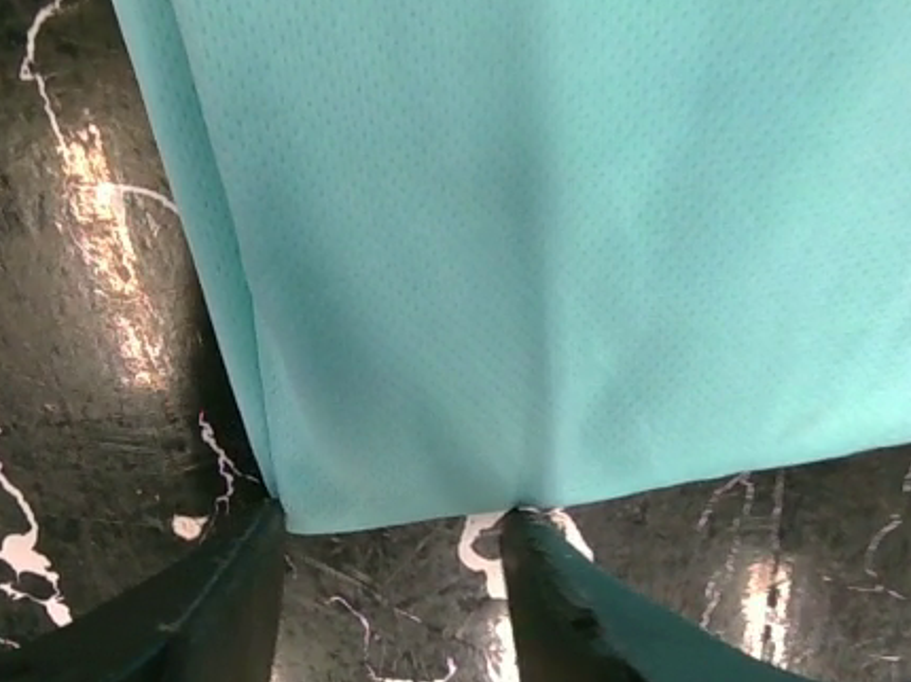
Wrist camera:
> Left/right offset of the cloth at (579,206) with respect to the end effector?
right 0.029 m
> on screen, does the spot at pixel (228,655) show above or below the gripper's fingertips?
below
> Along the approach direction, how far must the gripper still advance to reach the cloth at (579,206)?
0.027 m
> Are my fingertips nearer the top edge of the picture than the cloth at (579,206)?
no
